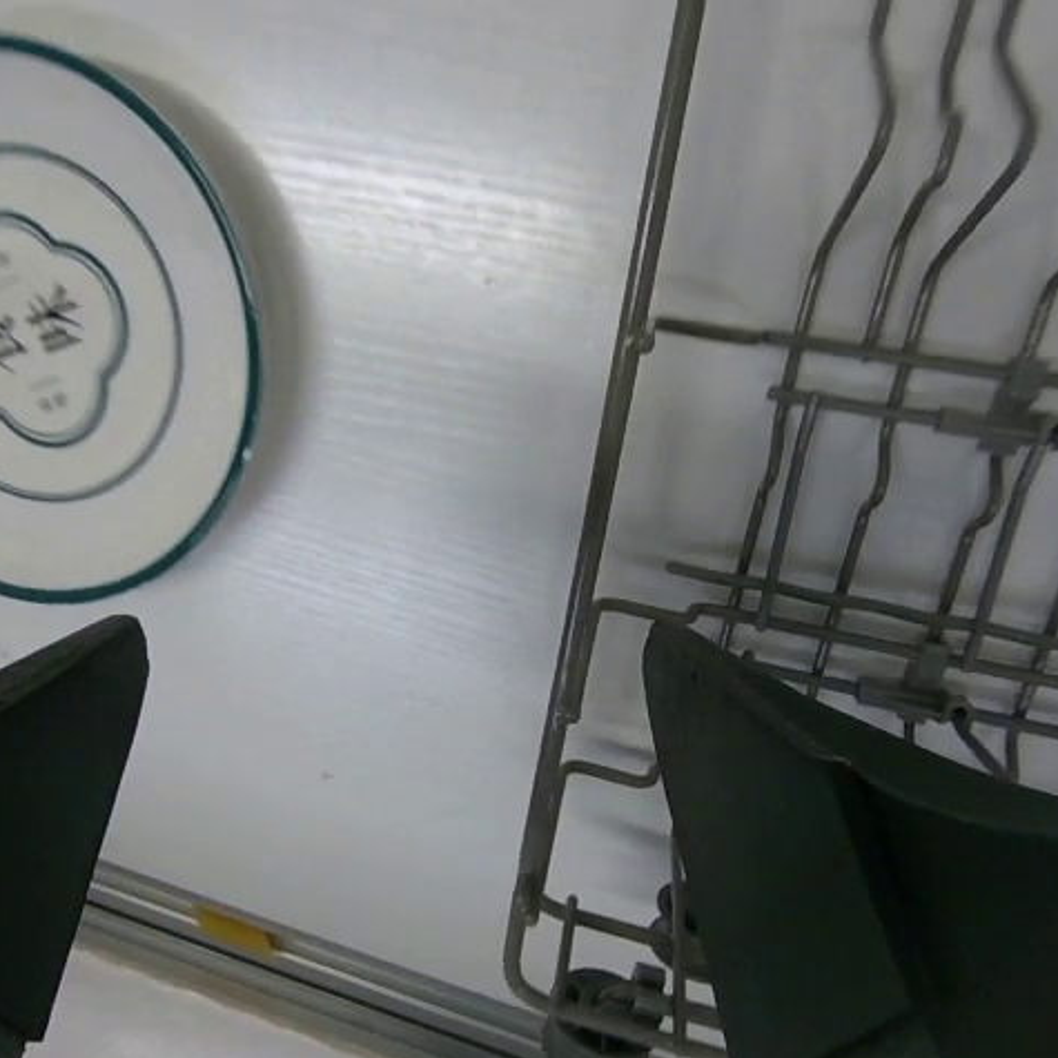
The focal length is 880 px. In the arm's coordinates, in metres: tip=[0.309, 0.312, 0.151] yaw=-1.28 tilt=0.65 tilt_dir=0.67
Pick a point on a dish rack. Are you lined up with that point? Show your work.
Dish rack: at (611, 1019)
Going straight down, the gripper lands at: (526, 476)
Gap right in the picture ≈ 0.041 m
Gap up in the picture ≈ -0.121 m
Picture right, in the arm's axes = (cos(yaw), sin(yaw)) = (cos(-1.28), sin(-1.28)) = (0.287, -0.958)
Picture up, in the arm's axes = (-sin(yaw), cos(yaw)) = (0.958, 0.287)
Move = gap right × picture right + gap up × picture up = 0.041 × (0.287, -0.958) + (-0.121) × (0.958, 0.287) = (-0.104, -0.074) m
Target = tip + move = (0.309, 0.312) + (-0.104, -0.074) = (0.205, 0.238) m
Length of the move = √((-0.104)² + (-0.074)²) = 0.128 m
Lined up (within 0.02 m)? 0.128 ≥ 0.02, so no
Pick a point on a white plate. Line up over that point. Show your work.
White plate: at (21, 324)
Going straight down, the gripper lands at: (526, 476)
Gap right in the picture ≈ -0.171 m
Gap up in the picture ≈ 0.045 m
Picture right, in the arm's axes = (cos(yaw), sin(yaw)) = (cos(-1.28), sin(-1.28)) = (0.287, -0.958)
Picture up, in the arm's axes = (-sin(yaw), cos(yaw)) = (0.958, 0.287)
Move = gap right × picture right + gap up × picture up = -0.171 × (0.287, -0.958) + 0.045 × (0.958, 0.287) = (-0.006, 0.177) m
Target = tip + move = (0.309, 0.312) + (-0.006, 0.177) = (0.303, 0.489) m
Length of the move = √((-0.006)² + 0.177²) = 0.177 m
Already lined up (within 0.02 m)? 0.177 ≥ 0.02, so no
